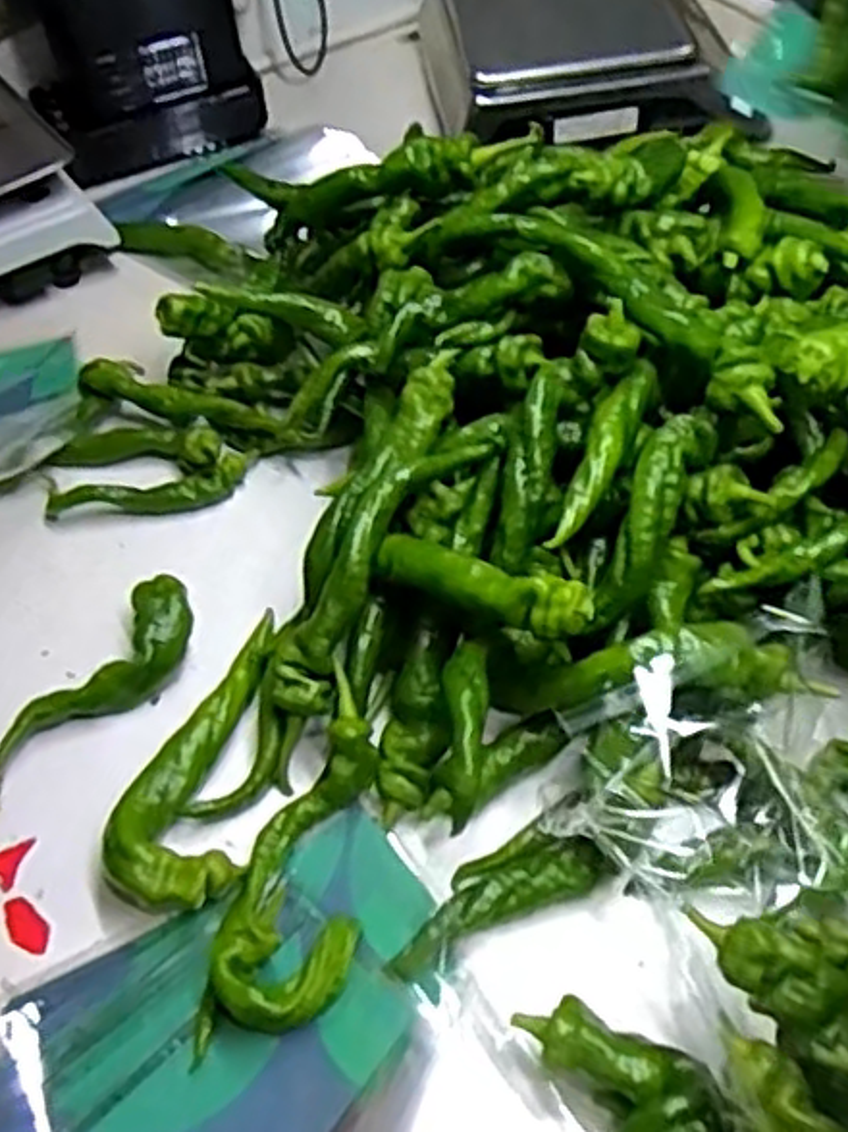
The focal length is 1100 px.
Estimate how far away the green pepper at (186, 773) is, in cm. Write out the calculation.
Opposite edges: (266, 612), (225, 891)
True size ≈ 18.0 cm
Size in the image = √((266 - 225)² + (891 - 612)²) = 282 px
Depth = focal length × true size / size in the image = 1100 × 18.0 / 282 = 70.2 cm
